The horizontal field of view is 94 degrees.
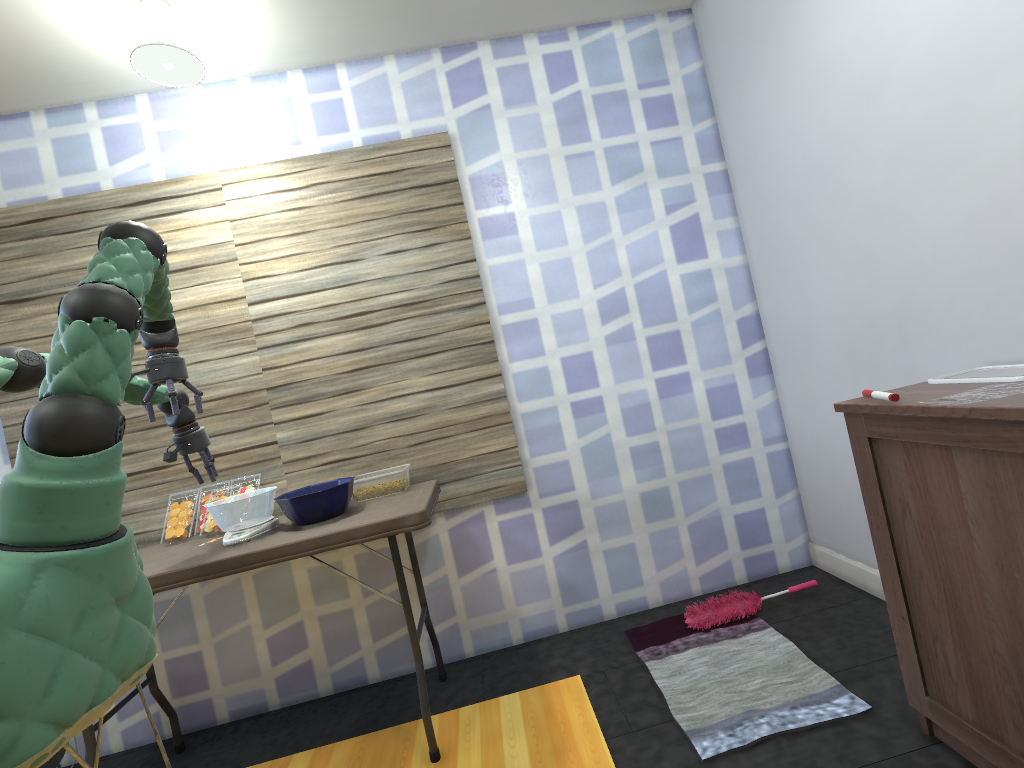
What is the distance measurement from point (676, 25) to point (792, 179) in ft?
2.984

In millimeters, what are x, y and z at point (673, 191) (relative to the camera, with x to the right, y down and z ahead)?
(673, -802, 2007)

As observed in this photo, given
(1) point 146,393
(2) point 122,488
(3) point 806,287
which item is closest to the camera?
(2) point 122,488

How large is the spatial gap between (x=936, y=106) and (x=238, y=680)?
9.230 feet

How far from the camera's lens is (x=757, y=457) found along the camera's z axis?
201.1 centimetres

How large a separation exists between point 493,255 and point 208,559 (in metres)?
1.397

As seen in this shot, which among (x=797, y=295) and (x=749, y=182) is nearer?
(x=797, y=295)

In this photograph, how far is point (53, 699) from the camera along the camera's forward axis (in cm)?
63.3

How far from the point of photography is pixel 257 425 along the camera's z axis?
1.829 meters

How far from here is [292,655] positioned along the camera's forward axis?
1837mm

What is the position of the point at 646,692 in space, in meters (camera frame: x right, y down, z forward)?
(0.412, 0.945, 1.475)

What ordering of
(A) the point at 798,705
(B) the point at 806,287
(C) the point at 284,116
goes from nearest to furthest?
(A) the point at 798,705
(B) the point at 806,287
(C) the point at 284,116

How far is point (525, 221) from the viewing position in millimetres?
1951

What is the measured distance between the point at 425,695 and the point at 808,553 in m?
1.629

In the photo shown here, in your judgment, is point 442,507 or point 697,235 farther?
point 697,235

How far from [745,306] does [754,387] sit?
34.2 cm

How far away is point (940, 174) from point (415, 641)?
1.888 m

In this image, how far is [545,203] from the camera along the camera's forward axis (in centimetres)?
196.0

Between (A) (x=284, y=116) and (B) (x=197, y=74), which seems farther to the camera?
(A) (x=284, y=116)

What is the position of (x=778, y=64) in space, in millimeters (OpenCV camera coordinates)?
(904, -1084, 1634)

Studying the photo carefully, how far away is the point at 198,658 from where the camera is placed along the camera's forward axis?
180.8 cm

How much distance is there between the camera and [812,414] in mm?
1843

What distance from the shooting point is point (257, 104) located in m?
1.873
